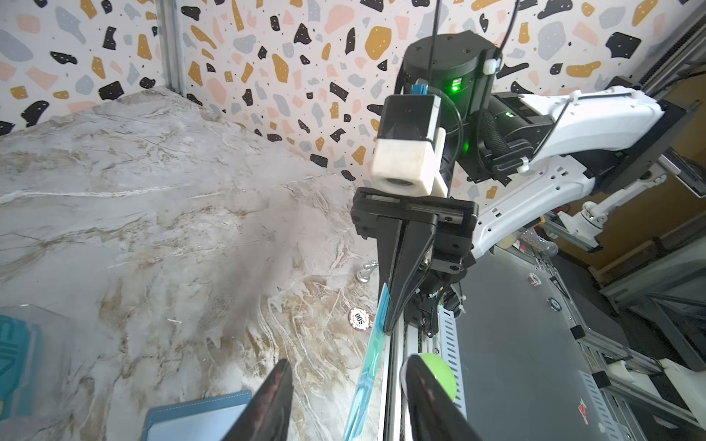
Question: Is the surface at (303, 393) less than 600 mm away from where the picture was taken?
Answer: Yes.

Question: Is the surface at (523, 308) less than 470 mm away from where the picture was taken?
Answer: No.

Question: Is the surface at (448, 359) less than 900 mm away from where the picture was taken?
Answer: Yes.

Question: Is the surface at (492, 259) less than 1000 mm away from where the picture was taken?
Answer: Yes.

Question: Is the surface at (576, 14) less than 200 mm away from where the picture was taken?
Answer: No.

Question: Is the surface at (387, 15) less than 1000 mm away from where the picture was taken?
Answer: Yes.

